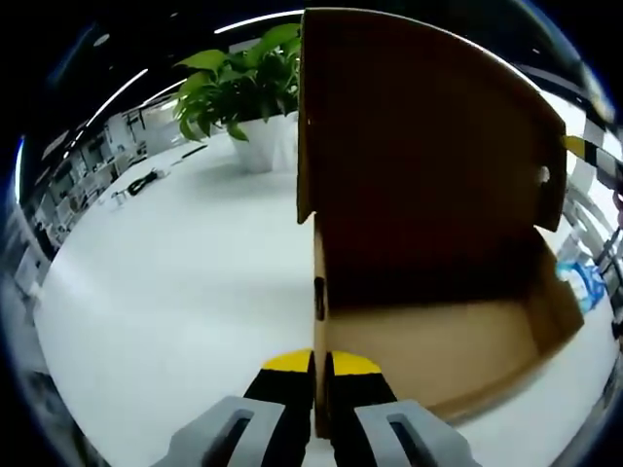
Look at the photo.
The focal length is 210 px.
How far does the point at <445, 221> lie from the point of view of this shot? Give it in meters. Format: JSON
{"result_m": 0.15}
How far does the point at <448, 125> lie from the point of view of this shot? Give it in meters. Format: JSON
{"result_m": 0.10}
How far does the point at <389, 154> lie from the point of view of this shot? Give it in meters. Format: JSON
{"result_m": 0.12}
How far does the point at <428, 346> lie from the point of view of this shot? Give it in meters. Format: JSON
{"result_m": 0.16}
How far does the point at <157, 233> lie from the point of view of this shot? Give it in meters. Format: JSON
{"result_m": 0.31}
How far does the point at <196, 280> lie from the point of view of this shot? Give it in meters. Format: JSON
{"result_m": 0.23}
